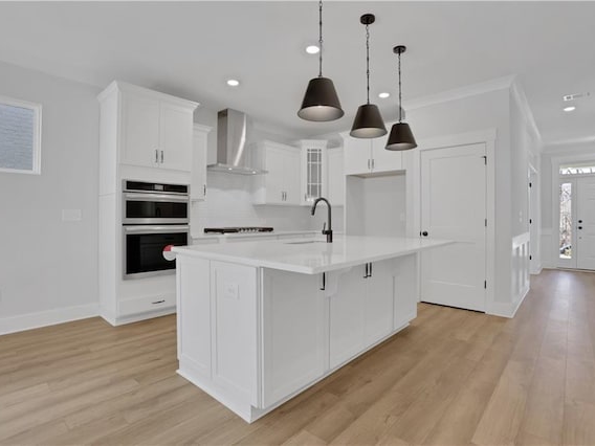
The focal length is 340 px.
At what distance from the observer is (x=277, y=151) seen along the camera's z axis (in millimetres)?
5505

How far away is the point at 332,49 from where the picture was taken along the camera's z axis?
3.13m

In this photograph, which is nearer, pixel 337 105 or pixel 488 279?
pixel 337 105

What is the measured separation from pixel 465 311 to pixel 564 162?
17.8 ft

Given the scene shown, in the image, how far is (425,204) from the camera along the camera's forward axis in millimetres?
4301

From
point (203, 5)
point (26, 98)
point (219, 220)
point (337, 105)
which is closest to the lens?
point (337, 105)

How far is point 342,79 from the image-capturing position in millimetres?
3798

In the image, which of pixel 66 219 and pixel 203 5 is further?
pixel 66 219

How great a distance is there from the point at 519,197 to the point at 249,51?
357 centimetres

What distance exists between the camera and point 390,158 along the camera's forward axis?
15.2 feet

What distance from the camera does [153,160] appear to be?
372 cm

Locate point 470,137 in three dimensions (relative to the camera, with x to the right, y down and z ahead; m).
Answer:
(2.03, -1.00, 3.89)

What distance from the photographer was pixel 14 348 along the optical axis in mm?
2940

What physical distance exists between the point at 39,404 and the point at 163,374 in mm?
687

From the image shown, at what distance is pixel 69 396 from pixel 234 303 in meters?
1.24

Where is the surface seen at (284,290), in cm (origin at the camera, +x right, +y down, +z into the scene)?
(-7, 37, 186)

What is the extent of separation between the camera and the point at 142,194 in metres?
3.66

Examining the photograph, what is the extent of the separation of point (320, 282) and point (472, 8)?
232 cm

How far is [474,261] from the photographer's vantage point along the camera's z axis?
3.91 meters

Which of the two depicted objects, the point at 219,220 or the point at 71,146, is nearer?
the point at 71,146

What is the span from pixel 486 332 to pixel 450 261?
1.08m

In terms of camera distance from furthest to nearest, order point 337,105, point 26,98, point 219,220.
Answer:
point 219,220
point 26,98
point 337,105

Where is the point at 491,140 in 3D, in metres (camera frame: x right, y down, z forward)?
(2.20, -0.93, 3.75)
